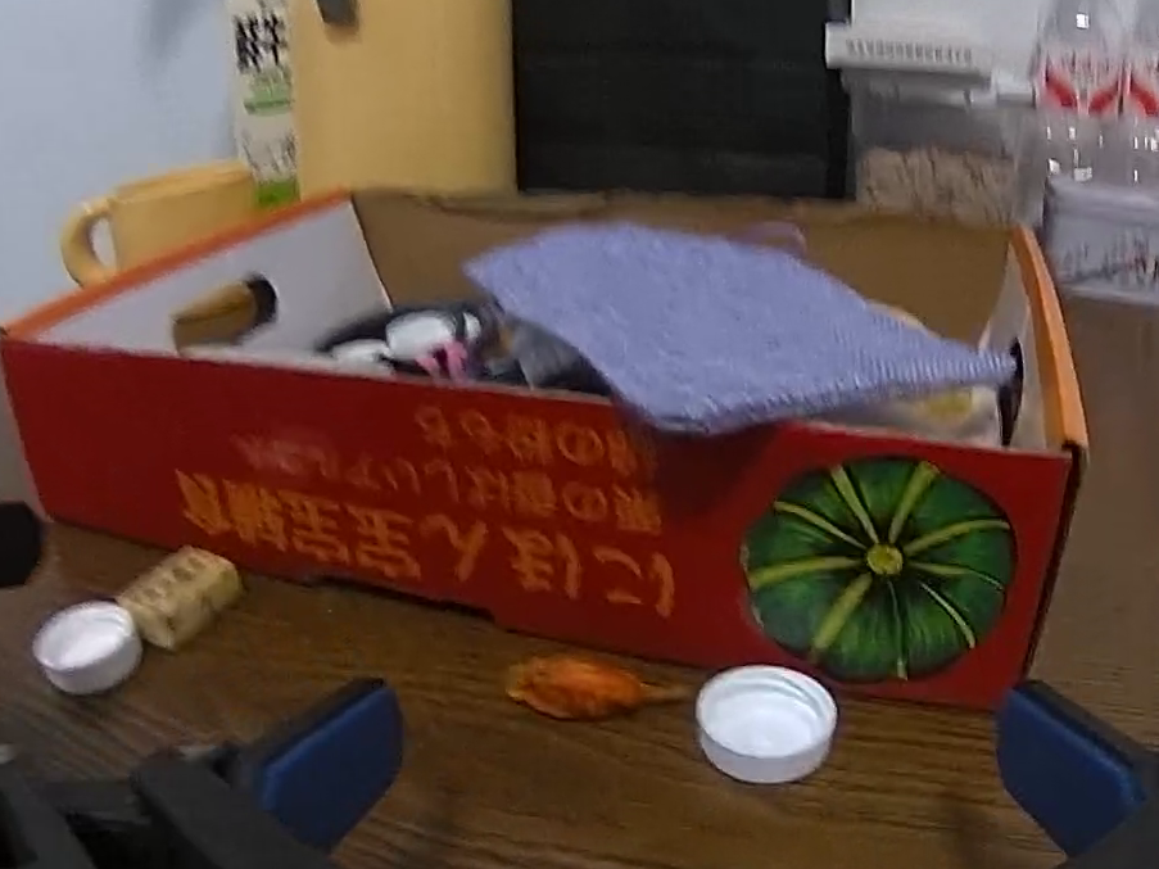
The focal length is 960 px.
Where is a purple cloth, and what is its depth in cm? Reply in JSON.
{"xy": [720, 327], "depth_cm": 22.6}
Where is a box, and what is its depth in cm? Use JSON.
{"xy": [511, 552], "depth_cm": 22.9}
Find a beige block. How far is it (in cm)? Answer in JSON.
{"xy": [186, 594], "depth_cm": 23.4}
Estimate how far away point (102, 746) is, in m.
0.194
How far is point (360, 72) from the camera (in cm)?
48.1
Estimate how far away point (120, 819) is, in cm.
7.4
